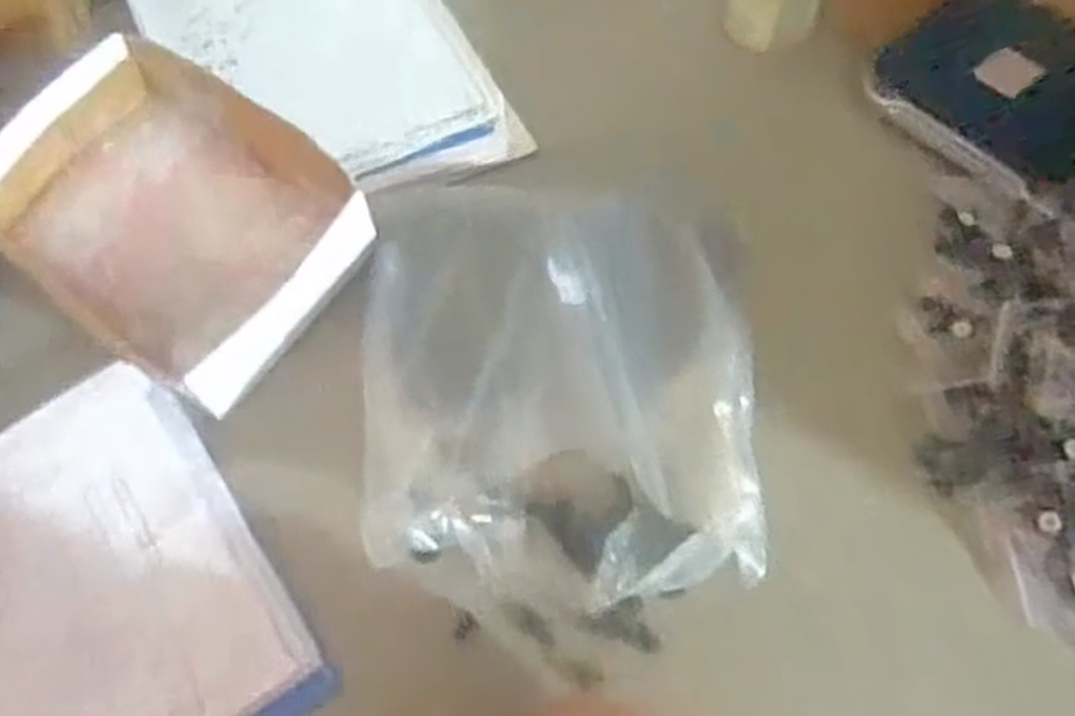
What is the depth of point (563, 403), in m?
0.498
